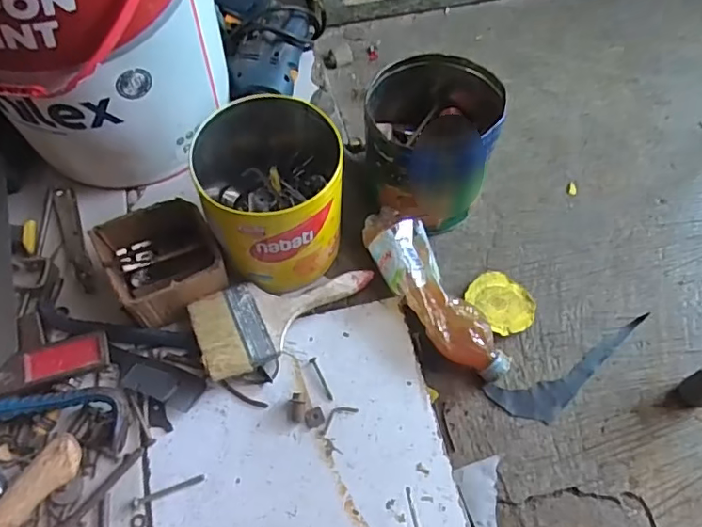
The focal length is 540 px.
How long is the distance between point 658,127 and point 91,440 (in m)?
0.80

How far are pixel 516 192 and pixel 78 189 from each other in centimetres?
56.0

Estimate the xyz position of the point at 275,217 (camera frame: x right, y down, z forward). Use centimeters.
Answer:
(-7.1, -4.3, 50.9)

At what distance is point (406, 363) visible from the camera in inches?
23.03

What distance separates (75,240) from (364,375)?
0.38 m

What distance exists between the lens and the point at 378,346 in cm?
59.2

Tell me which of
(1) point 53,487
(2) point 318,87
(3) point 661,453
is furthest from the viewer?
(2) point 318,87

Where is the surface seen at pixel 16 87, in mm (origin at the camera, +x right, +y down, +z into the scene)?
(-323, -169, 524)

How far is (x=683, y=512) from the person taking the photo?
1.716 feet

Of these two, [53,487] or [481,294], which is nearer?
[53,487]

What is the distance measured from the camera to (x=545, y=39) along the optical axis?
82.7 cm

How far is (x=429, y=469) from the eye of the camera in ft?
1.76

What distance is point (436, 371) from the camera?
60.1 centimetres

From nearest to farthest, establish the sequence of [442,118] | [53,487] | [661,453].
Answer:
[53,487] → [661,453] → [442,118]

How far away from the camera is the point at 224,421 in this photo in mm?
552

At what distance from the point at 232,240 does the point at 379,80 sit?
24.3 centimetres

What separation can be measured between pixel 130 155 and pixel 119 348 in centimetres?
22.5

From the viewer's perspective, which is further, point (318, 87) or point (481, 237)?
point (318, 87)

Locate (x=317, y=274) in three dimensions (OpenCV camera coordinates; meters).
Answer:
(-0.038, 0.012, 0.614)

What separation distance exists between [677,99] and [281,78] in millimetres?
562

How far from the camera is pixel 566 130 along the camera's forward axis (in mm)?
753

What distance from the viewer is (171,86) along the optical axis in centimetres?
59.1

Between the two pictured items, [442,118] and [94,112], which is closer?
[94,112]
